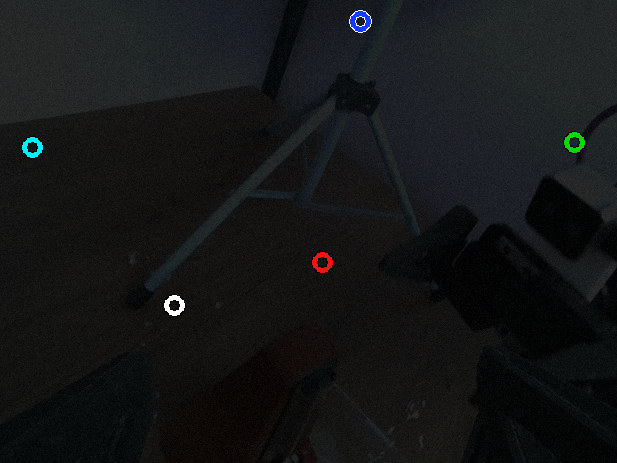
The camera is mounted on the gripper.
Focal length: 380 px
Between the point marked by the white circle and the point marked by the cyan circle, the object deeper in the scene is the point marked by the cyan circle.
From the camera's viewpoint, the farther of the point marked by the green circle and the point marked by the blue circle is the point marked by the blue circle.
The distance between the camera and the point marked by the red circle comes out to 54.2 centimeters.
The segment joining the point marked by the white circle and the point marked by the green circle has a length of 64.0 centimeters.
